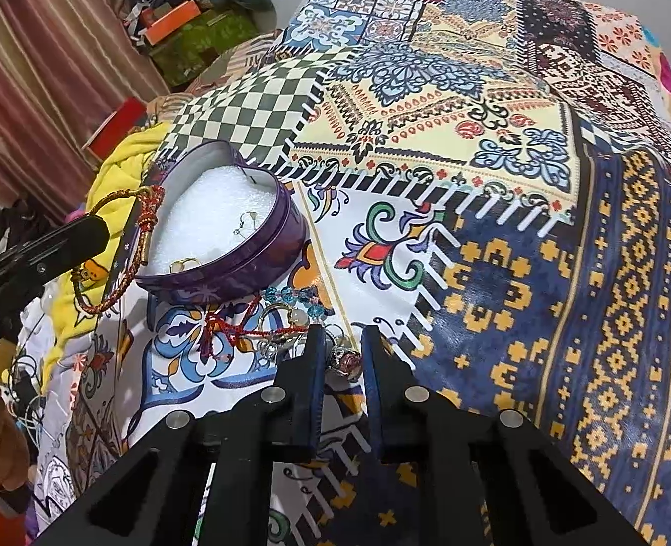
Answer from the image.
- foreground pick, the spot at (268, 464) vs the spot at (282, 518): the spot at (268, 464)
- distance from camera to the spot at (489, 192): 4.8 inches
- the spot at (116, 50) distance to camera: 39.6 inches
